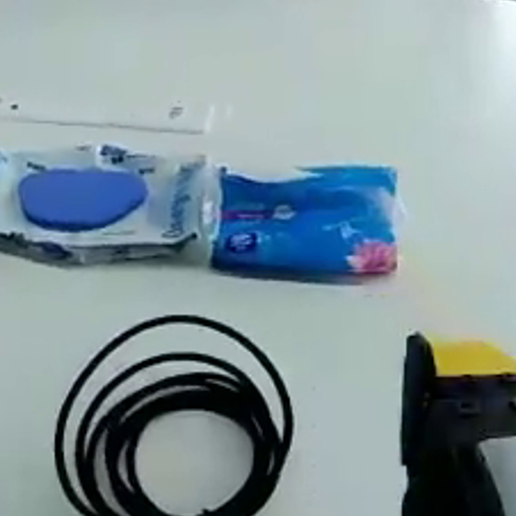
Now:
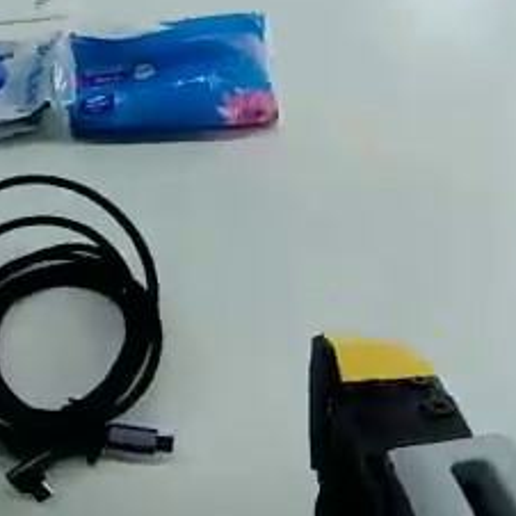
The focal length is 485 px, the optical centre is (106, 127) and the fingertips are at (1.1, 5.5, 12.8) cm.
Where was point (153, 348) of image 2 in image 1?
[273, 467]
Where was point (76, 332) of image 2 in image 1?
[210, 452]
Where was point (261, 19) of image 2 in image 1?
[394, 175]
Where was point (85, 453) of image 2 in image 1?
out of view
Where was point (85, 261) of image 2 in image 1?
[221, 390]
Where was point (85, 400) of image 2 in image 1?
[216, 511]
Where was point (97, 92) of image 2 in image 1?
[240, 229]
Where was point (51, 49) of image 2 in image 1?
[196, 174]
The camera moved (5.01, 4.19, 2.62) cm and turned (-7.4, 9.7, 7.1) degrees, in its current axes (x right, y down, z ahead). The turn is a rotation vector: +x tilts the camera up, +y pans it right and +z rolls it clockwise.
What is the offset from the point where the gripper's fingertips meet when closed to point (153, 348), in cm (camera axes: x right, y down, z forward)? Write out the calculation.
Match in image 1: (273, 467)
Lens distortion: too large to triangulate
Depth by eye ≈ 19.8 cm
Right of the camera ≈ 2.0 cm
Down from the camera ≈ 9.8 cm
Offset = (right, down, depth) - fingertips = (2.0, 9.8, 19.8) - (1.1, 5.5, 12.8) = (0.9, 4.3, 7.0) cm
Would the fingertips close on that exact spot? no
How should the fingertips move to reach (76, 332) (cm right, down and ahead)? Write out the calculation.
Match in image 1: (210, 452)
Lens distortion: too large to triangulate
Depth by eye ≈ 21.4 cm
Right of the camera ≈ -1.4 cm
Down from the camera ≈ 9.7 cm
Offset = (right, down, depth) - fingertips = (-1.4, 9.7, 21.4) - (1.1, 5.5, 12.8) = (-2.5, 4.2, 8.6) cm
Would the fingertips close on that exact spot? no
